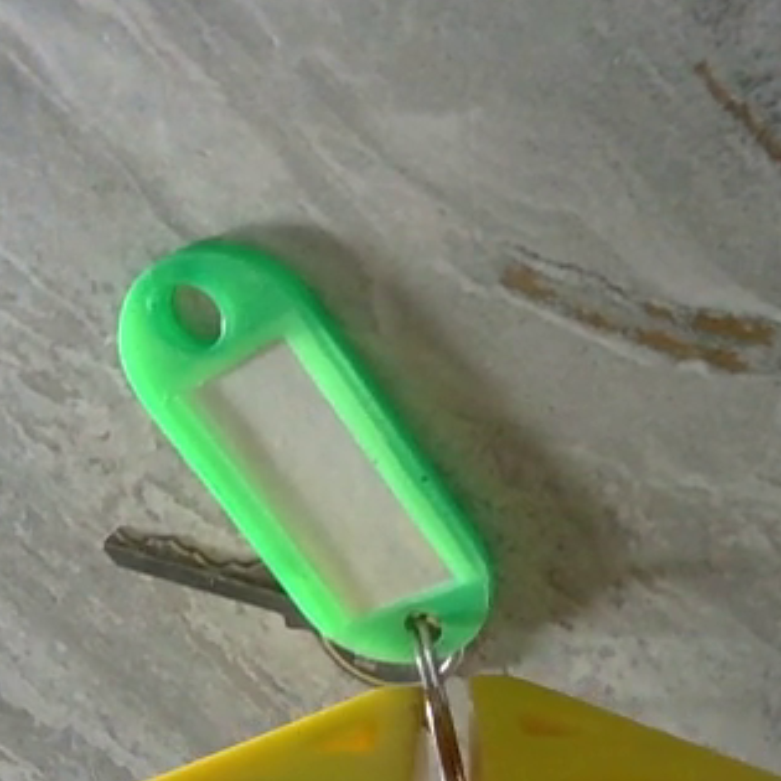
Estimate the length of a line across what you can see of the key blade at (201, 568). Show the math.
Real span ~ 2.2 cm
Edge pixels: (109, 535), (291, 600)
Span in pixels = sqrt((291 - 109)**2 + (600 - 535)**2) = 193 px
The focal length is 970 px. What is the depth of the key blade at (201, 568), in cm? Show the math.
Depth = focal length * real span / span in pixels = 970 * 2.2 / 193 = 11.1 cm
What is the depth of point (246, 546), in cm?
10.5
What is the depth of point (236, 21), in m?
0.077
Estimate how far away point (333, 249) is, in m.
0.085
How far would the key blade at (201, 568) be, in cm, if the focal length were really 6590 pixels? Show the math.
Depth = focal length * real span / span in pixels = 6590 * 2.2 / 193 = 75.1 cm
